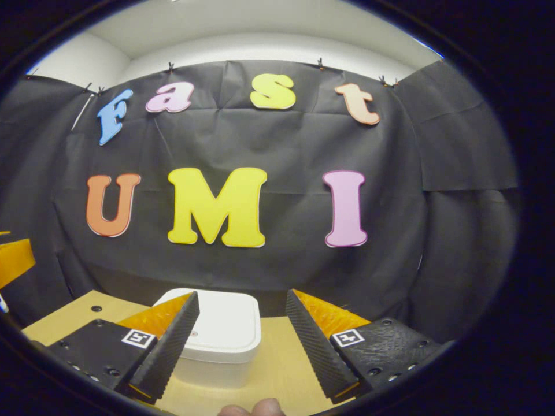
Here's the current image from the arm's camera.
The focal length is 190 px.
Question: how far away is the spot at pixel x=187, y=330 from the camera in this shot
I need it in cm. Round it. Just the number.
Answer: 9

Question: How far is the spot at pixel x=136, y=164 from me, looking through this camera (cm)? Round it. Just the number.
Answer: 54

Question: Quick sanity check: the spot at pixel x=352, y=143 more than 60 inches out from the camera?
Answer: No

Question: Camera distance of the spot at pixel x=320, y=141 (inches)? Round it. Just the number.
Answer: 25

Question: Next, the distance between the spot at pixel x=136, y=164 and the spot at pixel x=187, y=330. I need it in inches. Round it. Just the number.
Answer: 28

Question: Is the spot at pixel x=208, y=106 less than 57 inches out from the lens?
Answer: Yes

